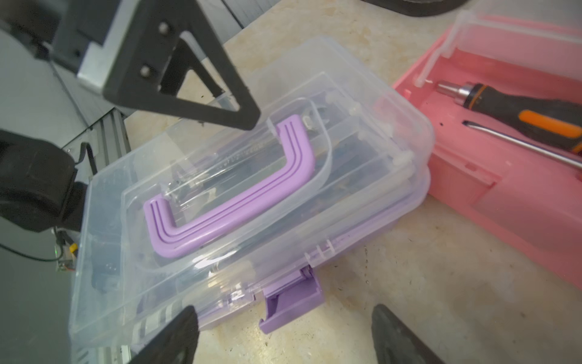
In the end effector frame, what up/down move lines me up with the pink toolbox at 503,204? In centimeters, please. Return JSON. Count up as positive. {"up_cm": 1.7}
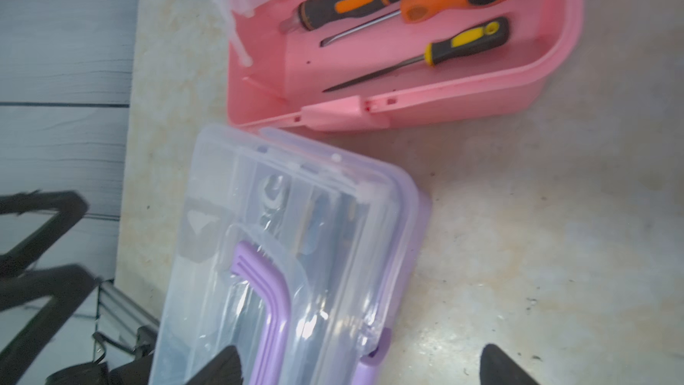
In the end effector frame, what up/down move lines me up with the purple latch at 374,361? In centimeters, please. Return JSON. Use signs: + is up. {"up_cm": -6.0}
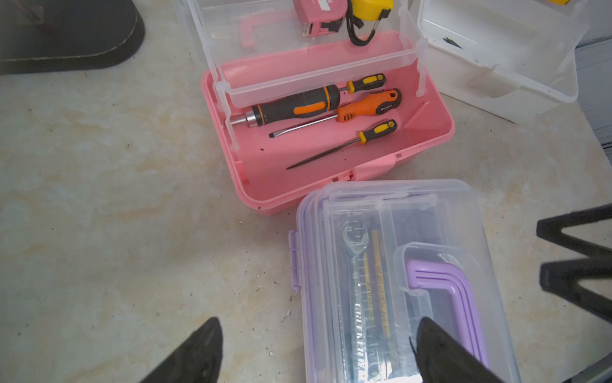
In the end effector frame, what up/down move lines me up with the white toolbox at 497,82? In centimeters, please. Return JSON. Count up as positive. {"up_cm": 9.1}
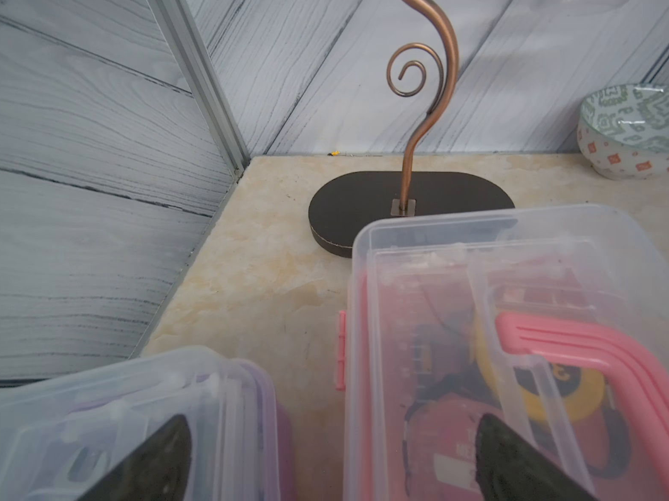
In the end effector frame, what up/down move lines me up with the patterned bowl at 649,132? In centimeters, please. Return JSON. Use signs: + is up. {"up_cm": 6.5}
